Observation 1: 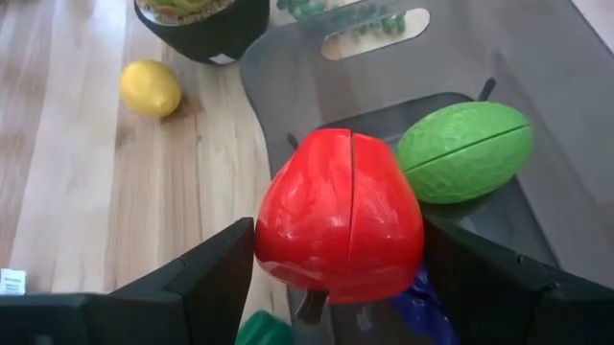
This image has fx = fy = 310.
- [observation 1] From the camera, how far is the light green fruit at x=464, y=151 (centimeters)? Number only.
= 14
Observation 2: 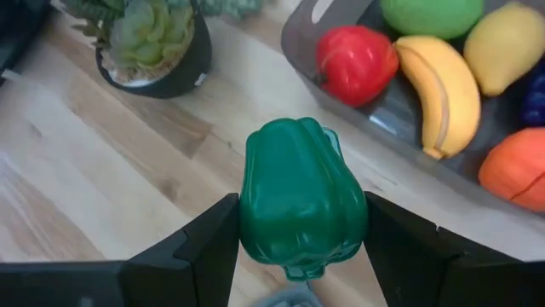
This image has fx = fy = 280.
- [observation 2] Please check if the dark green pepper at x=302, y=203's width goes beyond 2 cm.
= yes
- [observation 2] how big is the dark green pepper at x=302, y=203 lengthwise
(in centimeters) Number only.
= 6
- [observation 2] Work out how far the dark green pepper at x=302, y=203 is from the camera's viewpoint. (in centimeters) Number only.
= 8
